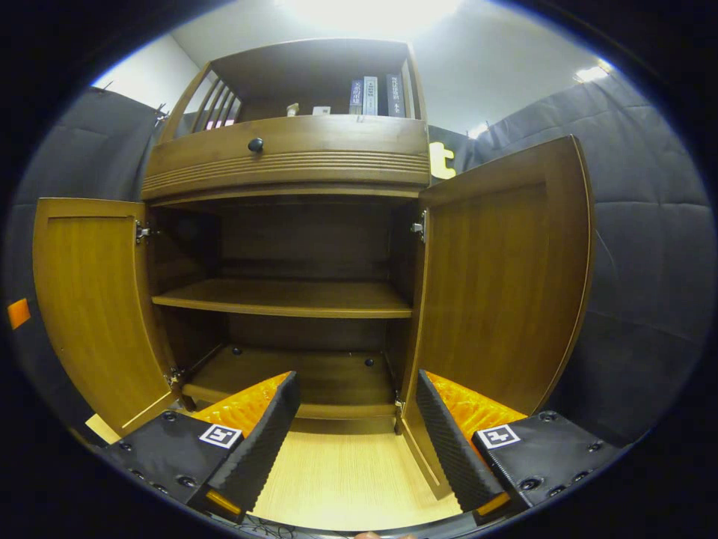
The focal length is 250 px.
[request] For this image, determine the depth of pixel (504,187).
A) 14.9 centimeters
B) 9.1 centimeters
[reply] A)
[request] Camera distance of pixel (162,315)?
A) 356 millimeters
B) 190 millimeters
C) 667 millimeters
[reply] A)
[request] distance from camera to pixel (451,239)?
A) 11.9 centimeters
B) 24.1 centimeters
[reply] B)
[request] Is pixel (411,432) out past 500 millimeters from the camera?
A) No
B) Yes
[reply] A)
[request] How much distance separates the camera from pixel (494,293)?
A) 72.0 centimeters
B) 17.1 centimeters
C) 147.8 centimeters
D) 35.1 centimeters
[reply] B)
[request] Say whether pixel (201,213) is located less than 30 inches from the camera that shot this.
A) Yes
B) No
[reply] A)
